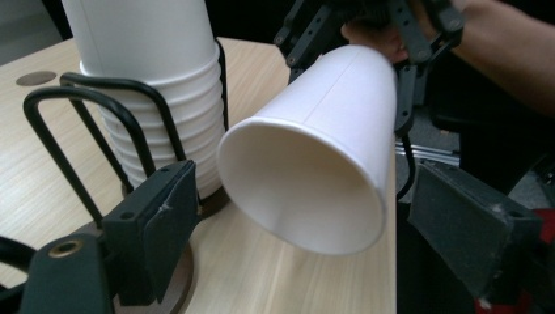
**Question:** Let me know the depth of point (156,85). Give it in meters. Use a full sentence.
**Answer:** Looking through the camera, point (156,85) is about 0.164 meters away.

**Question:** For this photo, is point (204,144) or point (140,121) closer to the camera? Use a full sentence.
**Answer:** Between point (204,144) and point (140,121), the one that comes first in depth is point (140,121).

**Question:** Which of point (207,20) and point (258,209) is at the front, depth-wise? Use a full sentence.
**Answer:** From the camera's viewpoint, the closer of point (207,20) and point (258,209) is point (258,209).

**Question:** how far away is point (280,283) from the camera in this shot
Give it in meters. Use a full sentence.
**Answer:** Point (280,283) sits 0.205 meters from the camera.

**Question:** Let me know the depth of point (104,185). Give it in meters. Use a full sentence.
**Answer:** In this image, the depth of point (104,185) is roughly 0.268 meters.

